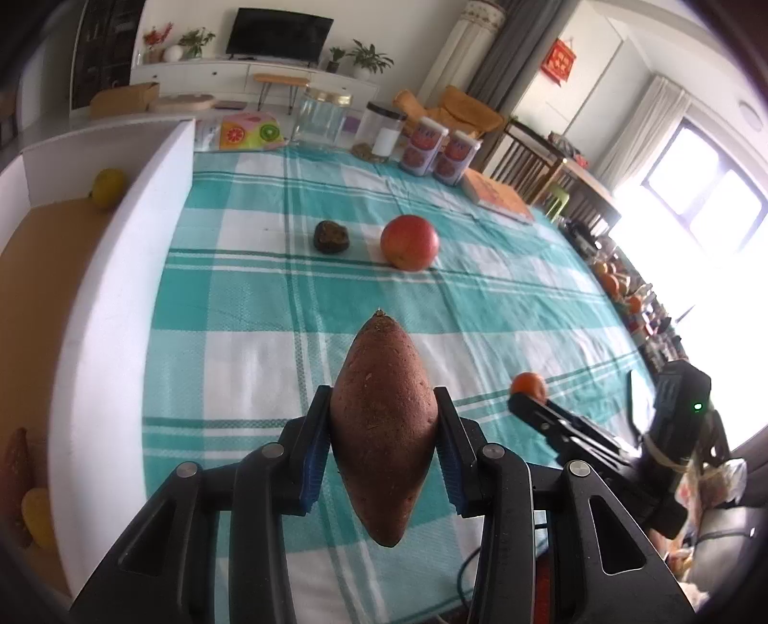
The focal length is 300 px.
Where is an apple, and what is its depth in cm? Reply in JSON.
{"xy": [409, 242], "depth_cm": 30.9}
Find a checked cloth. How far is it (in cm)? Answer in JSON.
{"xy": [480, 297], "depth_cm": 38.3}
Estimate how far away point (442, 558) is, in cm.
16.8
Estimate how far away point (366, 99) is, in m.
2.165
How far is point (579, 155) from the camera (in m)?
2.060
